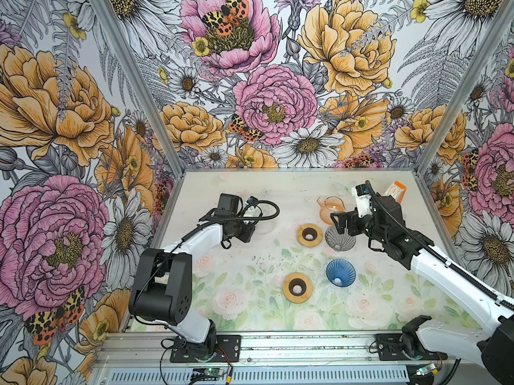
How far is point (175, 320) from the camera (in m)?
0.46
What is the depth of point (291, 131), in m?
1.11
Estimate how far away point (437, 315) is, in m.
0.82
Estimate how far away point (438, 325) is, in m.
0.62
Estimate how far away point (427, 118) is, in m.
1.07
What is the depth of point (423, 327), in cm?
64.2
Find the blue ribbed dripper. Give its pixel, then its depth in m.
(341, 273), 0.883 m
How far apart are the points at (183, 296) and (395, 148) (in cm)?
108.0
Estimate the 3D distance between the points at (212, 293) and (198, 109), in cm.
71.0
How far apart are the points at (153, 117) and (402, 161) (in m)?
1.14
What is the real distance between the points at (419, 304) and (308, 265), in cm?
38.9
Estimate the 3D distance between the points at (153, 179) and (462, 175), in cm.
124.5
